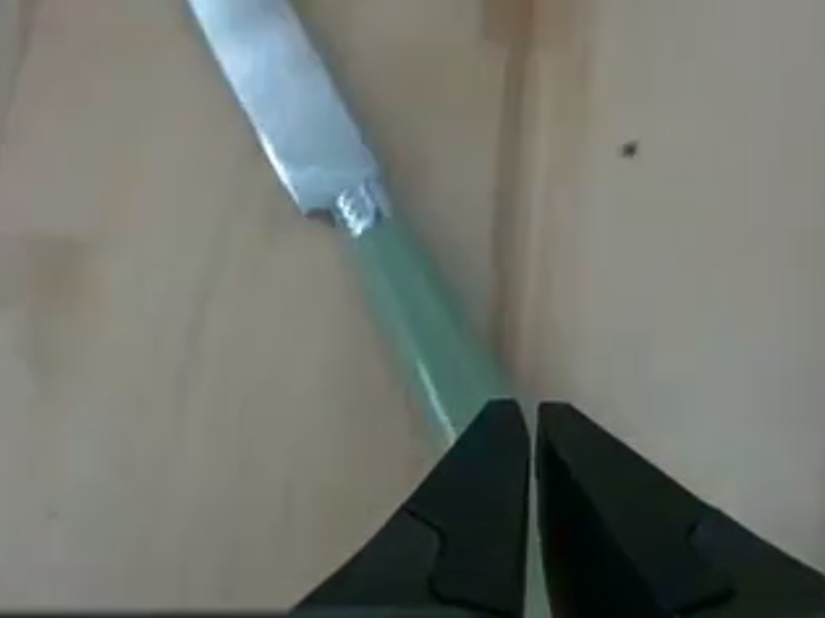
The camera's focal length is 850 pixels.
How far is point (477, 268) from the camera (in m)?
0.16
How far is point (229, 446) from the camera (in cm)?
15.6
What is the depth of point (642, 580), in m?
0.06
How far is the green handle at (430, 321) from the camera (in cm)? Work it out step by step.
Real size ≈ 1.3 cm
Endpoints: (393, 344), (456, 306)
Size in the image = √((456 - 393)² + (344 - 306)²) = 74 px
Depth = focal length × real size / size in the image = 850 × 1.3 / 74 = 14.9 cm
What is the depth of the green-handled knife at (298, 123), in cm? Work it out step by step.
Real size ≈ 1.8 cm
Endpoints: (263, 143), (341, 100)
Size in the image = √((341 - 263)² + (143 - 100)²) = 89 px
Depth = focal length × real size / size in the image = 850 × 1.8 / 89 = 17.2 cm
